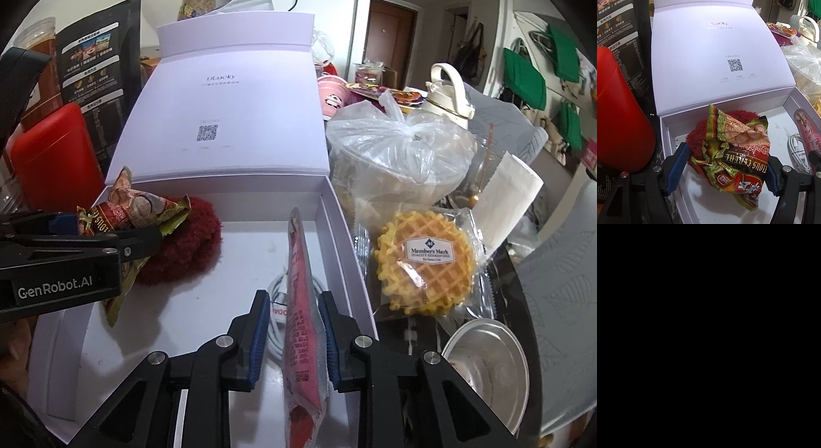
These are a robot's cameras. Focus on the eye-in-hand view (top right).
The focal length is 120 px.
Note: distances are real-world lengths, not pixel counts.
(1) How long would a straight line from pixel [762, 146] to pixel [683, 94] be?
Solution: Approx. 10.3 centimeters.
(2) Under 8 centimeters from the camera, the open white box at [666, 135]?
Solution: No.
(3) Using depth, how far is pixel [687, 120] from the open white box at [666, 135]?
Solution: Approx. 3.4 centimeters.
